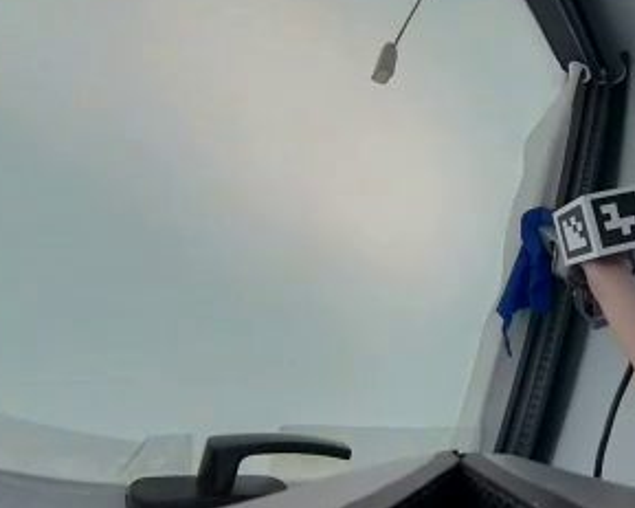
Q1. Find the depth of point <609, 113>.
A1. approximately 0.428 meters

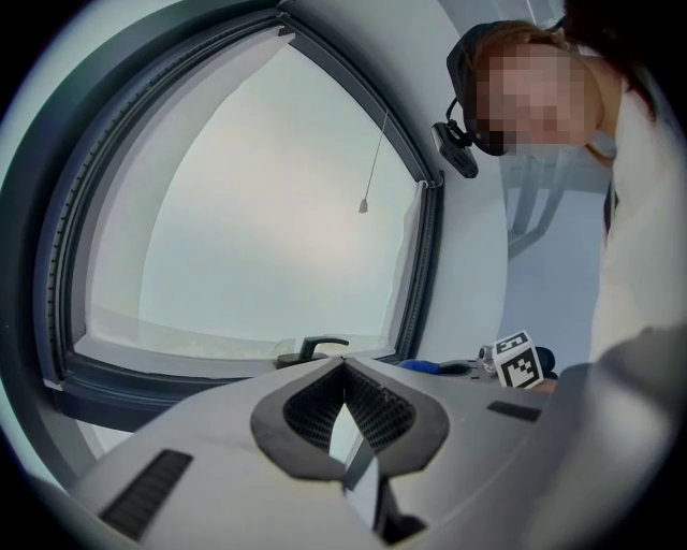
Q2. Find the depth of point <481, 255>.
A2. approximately 0.481 meters

